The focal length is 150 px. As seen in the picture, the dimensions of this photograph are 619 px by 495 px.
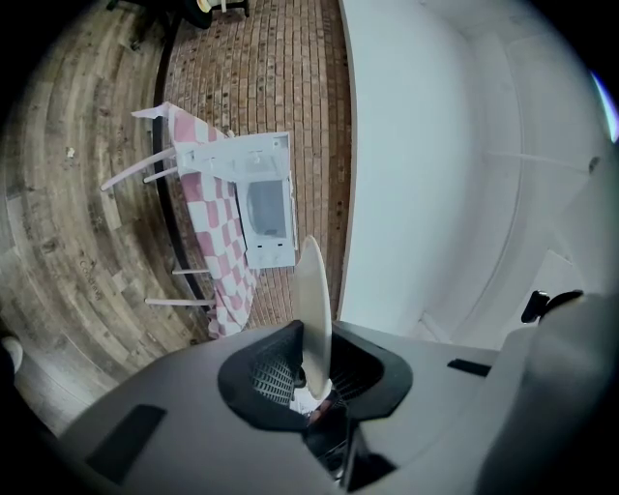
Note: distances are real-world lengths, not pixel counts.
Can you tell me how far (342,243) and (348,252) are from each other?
11.7 centimetres

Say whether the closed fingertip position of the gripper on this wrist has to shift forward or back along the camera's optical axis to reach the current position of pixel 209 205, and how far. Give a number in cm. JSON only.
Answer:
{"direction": "forward", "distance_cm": 27.3}

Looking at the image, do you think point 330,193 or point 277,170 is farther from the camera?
point 330,193

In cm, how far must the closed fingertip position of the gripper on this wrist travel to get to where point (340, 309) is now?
137.9

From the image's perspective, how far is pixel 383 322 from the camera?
5.062 ft

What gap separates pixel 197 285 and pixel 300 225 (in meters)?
1.08

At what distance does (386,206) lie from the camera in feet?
3.18

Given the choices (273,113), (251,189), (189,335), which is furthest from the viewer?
(189,335)

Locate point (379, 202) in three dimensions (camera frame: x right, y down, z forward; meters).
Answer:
(0.488, -0.314, 0.951)

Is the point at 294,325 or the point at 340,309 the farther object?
the point at 340,309

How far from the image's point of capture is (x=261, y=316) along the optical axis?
136.9 centimetres

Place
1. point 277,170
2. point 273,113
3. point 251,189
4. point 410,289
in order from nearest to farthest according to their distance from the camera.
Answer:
point 277,170
point 251,189
point 273,113
point 410,289

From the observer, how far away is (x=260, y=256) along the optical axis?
695 mm

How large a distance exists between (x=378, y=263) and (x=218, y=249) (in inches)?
45.18

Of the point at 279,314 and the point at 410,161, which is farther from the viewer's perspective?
the point at 279,314

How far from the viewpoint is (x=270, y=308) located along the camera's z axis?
52.91 inches

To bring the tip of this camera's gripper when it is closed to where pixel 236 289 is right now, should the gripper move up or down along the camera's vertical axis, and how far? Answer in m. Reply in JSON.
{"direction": "down", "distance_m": 0.120}

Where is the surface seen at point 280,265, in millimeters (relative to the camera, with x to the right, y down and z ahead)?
(-154, 94, 729)

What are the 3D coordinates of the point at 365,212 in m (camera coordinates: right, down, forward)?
(0.381, -0.243, 0.966)

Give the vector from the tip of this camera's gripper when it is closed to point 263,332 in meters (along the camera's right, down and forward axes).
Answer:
(-0.038, 0.001, -0.027)

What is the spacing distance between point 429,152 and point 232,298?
1.59 metres

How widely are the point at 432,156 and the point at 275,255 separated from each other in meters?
1.39

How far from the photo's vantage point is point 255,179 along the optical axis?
562 millimetres

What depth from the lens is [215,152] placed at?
24.1 centimetres

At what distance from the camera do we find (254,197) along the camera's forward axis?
2.097ft

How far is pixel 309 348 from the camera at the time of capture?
9.7 cm

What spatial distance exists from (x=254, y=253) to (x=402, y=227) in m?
1.10
